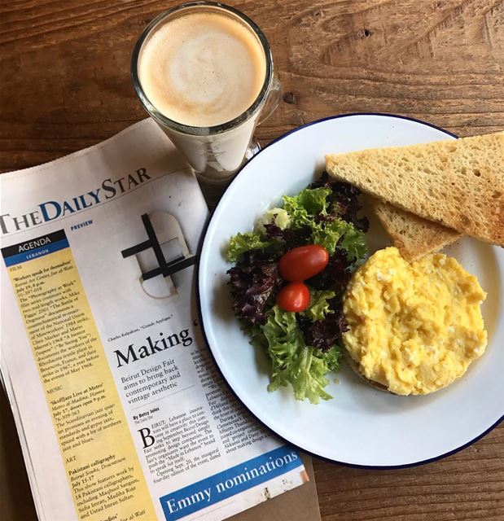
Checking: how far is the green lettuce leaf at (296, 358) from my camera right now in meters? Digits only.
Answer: 0.540
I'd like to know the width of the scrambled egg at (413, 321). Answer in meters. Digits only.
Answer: 0.097
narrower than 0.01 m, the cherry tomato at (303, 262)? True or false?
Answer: False.
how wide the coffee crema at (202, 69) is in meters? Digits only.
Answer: 0.071
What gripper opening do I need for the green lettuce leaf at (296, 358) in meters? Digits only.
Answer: 0.053
